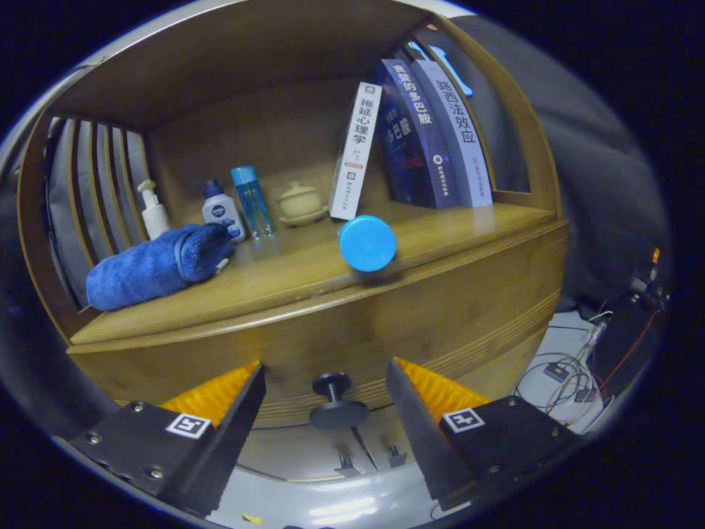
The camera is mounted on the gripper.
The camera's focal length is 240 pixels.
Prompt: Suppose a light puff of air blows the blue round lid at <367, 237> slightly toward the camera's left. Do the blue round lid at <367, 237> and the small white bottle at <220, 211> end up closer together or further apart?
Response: closer together

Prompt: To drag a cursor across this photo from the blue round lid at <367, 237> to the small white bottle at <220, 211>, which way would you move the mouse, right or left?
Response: left

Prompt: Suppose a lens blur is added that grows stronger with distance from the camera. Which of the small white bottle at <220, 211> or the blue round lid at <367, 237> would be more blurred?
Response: the small white bottle

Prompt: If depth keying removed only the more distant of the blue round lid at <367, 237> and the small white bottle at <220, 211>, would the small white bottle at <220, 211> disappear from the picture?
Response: yes

